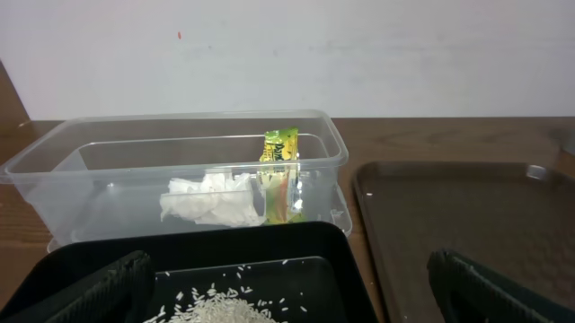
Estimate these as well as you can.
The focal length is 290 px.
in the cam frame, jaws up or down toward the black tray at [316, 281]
Down.

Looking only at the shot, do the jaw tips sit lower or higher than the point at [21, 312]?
Higher.

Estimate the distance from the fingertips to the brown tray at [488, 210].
36.7 cm.

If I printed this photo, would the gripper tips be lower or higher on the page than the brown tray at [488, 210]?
Lower.

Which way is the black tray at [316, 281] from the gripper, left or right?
Right.

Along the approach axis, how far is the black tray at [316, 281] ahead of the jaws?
12.9 cm.

